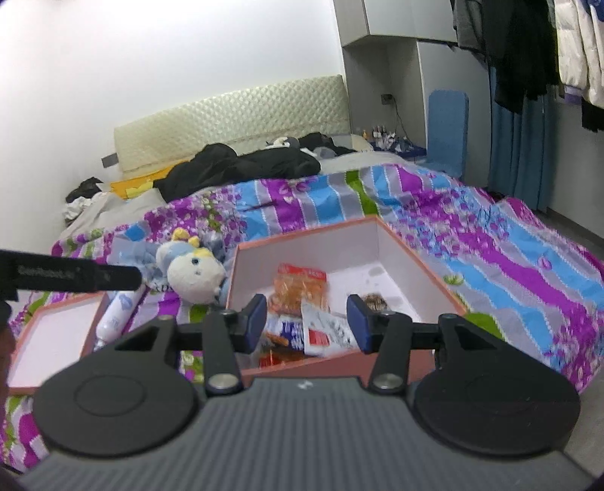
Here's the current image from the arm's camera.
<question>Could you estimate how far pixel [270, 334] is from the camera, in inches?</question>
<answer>Approx. 15.9 inches.</answer>
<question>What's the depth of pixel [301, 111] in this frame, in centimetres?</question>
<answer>Approx. 195.1 centimetres.</answer>
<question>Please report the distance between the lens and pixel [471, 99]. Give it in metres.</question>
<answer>Approx. 1.732 metres.</answer>
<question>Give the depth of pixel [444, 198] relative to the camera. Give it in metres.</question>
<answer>Approx. 0.802 metres.</answer>
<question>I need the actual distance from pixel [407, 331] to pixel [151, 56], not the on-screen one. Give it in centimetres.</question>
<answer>Approx. 239.7 centimetres.</answer>
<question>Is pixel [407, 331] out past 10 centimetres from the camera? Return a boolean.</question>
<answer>False</answer>
